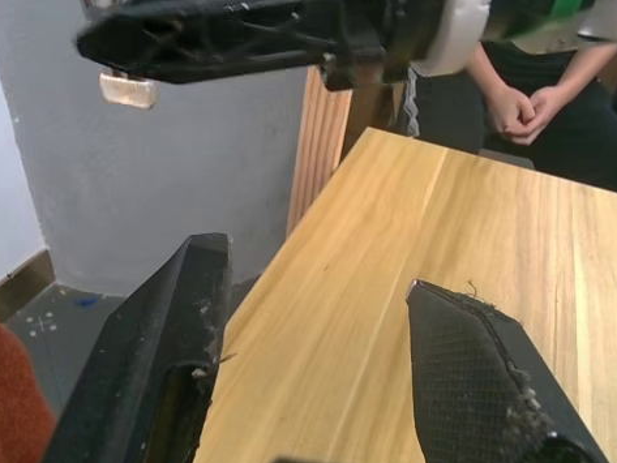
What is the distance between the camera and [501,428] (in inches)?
2.64

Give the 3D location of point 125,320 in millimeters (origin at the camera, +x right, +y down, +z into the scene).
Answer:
(-25, 12, 70)

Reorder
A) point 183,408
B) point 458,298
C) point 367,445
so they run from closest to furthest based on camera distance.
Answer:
point 183,408 → point 458,298 → point 367,445

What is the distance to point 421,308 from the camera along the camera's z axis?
9.7cm

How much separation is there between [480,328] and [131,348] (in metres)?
0.051

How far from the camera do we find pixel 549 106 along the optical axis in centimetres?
93.7

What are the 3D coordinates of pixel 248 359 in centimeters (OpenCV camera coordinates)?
(-4.1, 8.7, 34.2)

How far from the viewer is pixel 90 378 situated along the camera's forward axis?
0.060 m

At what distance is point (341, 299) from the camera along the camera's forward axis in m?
0.388

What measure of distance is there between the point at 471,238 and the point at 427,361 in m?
0.407

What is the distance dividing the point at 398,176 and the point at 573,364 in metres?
0.255

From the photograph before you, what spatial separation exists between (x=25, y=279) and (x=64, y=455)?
41.64 inches

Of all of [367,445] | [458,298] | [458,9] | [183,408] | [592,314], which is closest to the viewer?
[183,408]

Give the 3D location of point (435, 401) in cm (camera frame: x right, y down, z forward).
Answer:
(2.1, 2.8, 8.4)

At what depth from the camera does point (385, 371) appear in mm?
332

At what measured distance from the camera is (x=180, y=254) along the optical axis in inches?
3.27

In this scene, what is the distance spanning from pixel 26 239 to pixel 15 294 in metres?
0.108

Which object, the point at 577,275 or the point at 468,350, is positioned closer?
the point at 468,350

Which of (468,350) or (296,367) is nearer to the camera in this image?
(468,350)

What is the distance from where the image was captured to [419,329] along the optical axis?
96mm

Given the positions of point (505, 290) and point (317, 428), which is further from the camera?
point (505, 290)

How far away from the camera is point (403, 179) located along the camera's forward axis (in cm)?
54.3

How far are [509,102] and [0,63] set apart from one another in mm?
906
